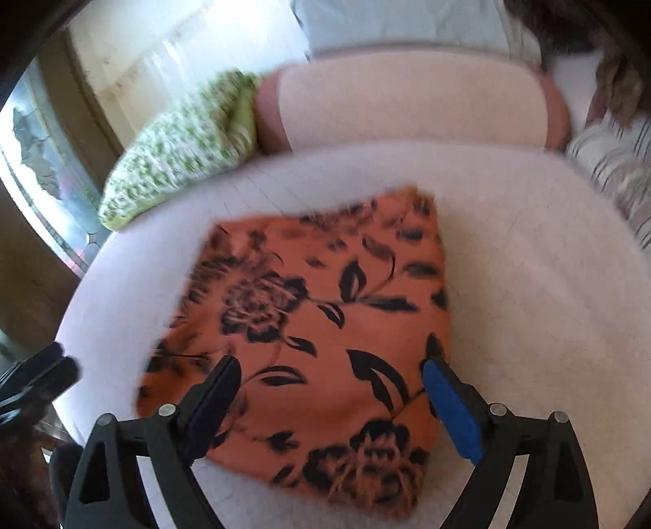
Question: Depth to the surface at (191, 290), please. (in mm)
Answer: Approx. 245 mm.

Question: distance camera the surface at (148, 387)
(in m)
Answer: Approx. 0.168 m.

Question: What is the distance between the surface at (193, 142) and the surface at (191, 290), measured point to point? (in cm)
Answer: Approx. 38.1 cm.

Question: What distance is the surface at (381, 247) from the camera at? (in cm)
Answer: Approx. 21.8 cm.

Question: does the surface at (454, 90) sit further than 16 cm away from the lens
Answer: Yep.

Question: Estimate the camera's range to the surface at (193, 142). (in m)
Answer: Approx. 0.413 m.

